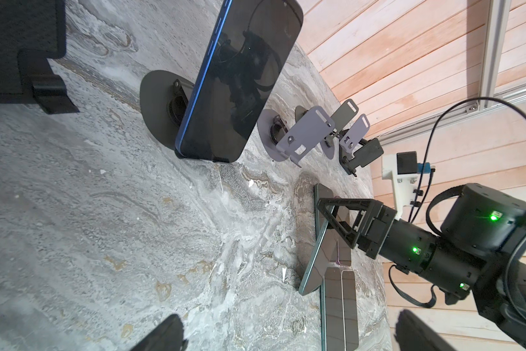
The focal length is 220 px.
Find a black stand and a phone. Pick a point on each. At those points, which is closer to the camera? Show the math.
Black stand: at (165, 87), depth ≈ 21.5 cm
Phone: at (257, 27), depth ≈ 16.2 cm
Depths: 16.2 < 21.5
Closer to the camera: phone
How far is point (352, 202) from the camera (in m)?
0.282
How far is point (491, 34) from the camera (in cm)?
46.3
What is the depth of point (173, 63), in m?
0.229
